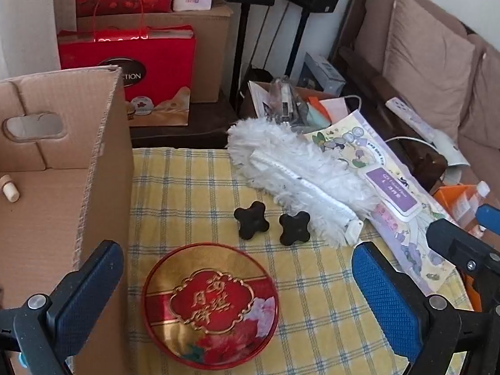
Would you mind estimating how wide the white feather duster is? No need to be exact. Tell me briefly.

The physical width of the white feather duster comes out to 8 cm.

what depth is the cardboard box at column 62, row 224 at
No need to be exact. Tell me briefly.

The distance from the camera to the cardboard box at column 62, row 224 is 26 cm.

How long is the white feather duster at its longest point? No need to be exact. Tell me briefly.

In real life, the white feather duster is about 20 cm long.

